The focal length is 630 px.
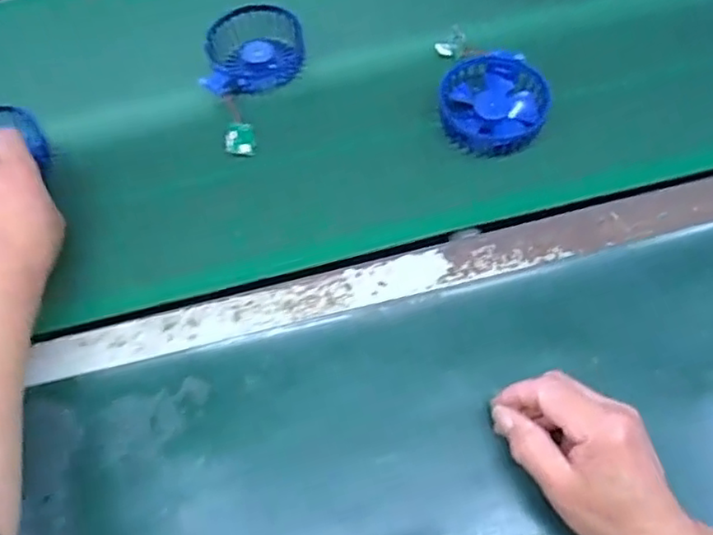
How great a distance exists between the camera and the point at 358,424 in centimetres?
41.8

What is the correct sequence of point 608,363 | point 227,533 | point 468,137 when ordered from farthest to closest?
point 468,137 → point 608,363 → point 227,533

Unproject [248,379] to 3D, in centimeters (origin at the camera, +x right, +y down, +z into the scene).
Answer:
(-7.5, 7.7, 43.5)

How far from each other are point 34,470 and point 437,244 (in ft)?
1.043

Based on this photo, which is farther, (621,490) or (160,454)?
(160,454)

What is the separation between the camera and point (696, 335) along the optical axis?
0.441 m

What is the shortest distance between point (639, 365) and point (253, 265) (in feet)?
0.992

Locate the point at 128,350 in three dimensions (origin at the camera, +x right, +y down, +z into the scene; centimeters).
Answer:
(-16.3, 5.9, 44.8)

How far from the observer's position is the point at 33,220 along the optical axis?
1.419 feet

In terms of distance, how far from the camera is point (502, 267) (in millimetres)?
468

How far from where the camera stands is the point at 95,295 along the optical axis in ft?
1.482

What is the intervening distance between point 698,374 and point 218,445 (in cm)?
33.0

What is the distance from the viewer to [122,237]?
477 millimetres

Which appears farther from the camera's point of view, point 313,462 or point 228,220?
point 228,220

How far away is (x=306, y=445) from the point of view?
0.414 meters

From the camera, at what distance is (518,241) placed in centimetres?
47.6

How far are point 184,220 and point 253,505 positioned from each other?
0.749 feet

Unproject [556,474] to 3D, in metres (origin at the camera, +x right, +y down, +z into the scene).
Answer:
(0.115, 0.119, 0.360)

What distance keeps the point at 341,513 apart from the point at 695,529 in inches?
7.96

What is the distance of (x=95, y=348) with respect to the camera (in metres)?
0.453

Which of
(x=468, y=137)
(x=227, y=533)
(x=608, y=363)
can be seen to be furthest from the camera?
(x=468, y=137)

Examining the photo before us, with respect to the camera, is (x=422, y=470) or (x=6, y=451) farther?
(x=422, y=470)
